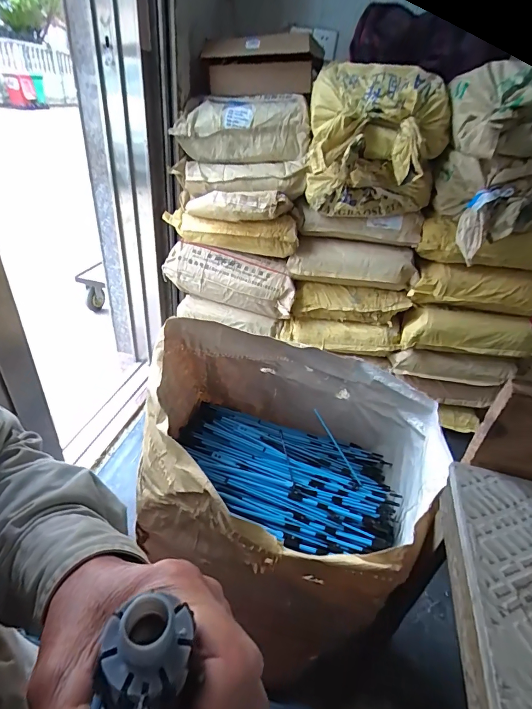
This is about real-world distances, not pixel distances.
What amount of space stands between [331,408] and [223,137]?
882 mm

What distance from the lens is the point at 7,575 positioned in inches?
8.35

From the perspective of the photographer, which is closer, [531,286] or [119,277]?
[531,286]

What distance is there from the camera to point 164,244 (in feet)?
4.249

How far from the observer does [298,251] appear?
124.0 cm

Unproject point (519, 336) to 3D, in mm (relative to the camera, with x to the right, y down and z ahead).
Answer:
(793, -56, 1186)

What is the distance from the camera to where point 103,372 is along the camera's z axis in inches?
79.84

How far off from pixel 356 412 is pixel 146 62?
105.9 centimetres

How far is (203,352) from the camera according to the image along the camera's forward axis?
62.4cm

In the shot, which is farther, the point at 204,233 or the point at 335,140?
the point at 204,233

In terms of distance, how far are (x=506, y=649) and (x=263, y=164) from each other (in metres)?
1.159

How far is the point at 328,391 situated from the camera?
649 millimetres

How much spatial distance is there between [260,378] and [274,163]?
76.8 cm

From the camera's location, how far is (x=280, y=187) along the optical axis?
1.139 metres

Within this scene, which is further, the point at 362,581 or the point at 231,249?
the point at 231,249

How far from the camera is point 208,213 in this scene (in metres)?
1.176

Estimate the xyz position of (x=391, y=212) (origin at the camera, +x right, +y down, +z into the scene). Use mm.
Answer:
(372, -423, 1130)

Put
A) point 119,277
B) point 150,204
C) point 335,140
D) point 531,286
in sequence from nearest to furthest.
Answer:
point 335,140 < point 531,286 < point 150,204 < point 119,277

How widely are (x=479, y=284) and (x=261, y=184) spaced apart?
0.722m

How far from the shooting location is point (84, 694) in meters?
0.129

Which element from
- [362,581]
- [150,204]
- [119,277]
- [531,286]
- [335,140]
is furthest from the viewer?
[119,277]

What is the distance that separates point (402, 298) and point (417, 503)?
83.8 centimetres

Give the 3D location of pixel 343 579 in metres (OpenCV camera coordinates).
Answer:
(0.084, 0.241, 0.406)
